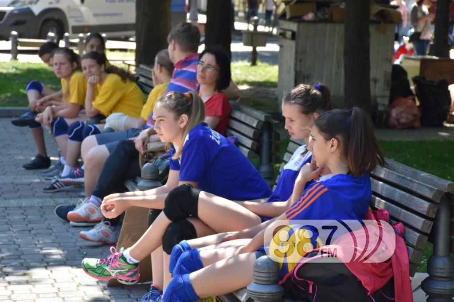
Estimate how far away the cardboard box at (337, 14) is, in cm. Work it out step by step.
Edge pixels: (337, 4), (337, 22)
Physical size ≈ 28.6 cm
Size in the image = 22 - 4 = 18 px
Focal length ≈ 700 px
Distance from the camera = focal length × physical size / size in the image = 700 × 28.6 / 18 = 1112.2 cm
